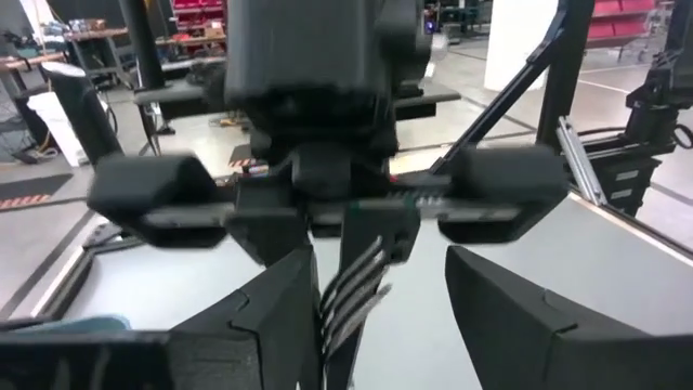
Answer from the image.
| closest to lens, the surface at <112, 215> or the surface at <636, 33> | the surface at <112, 215> |
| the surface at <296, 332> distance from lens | 8 cm |
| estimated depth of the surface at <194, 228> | 16 cm |
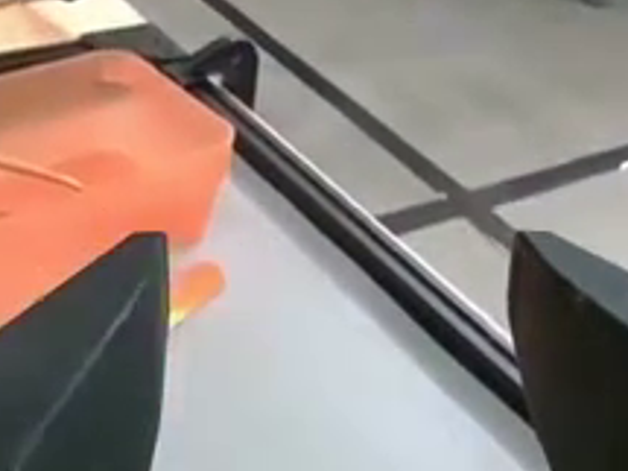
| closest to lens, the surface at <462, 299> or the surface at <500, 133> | the surface at <462, 299> |
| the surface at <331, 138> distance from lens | 226 cm |
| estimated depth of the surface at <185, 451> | 43 cm |
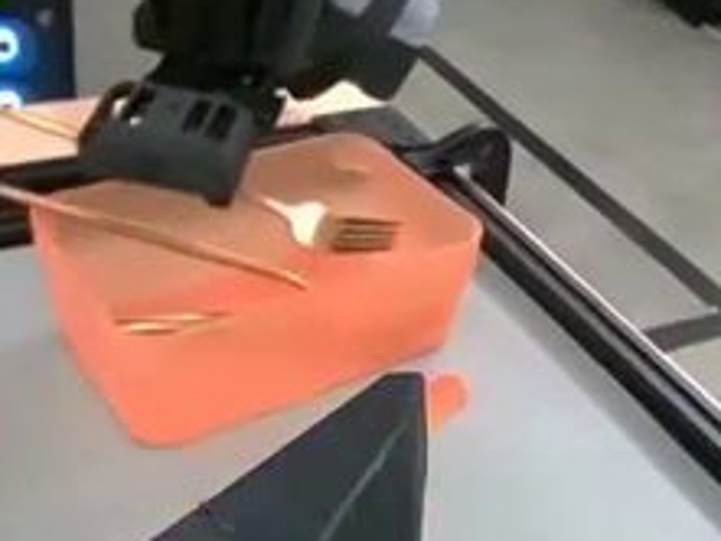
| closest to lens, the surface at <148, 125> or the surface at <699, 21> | the surface at <148, 125> |
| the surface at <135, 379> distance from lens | 46 cm |
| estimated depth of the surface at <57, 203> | 53 cm |
